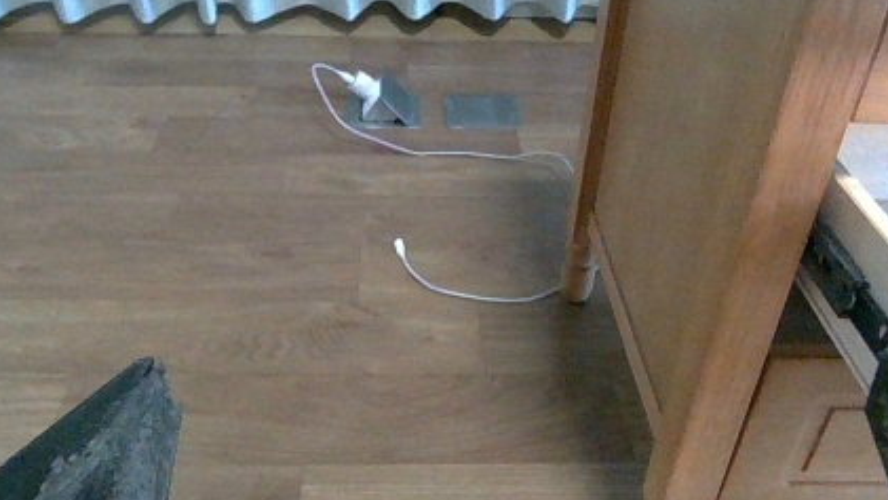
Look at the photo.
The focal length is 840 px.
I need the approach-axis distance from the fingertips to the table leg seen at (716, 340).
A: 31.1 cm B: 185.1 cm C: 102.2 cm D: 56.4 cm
A: 31.1 cm

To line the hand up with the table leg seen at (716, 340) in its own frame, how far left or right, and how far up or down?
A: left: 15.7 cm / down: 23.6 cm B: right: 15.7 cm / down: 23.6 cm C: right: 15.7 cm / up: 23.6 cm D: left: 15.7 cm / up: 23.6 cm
B: right: 15.7 cm / down: 23.6 cm

